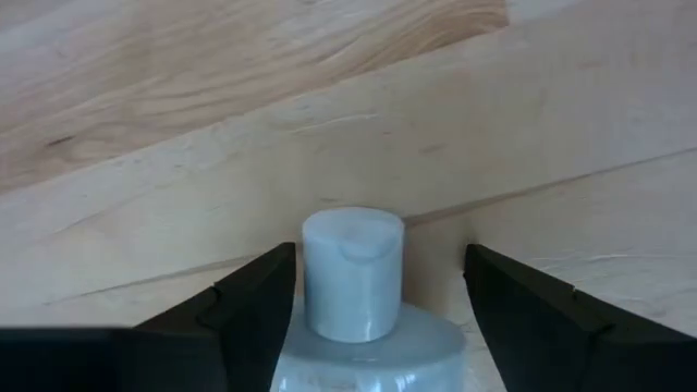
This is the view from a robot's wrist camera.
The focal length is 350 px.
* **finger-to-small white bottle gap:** 0.026 m.
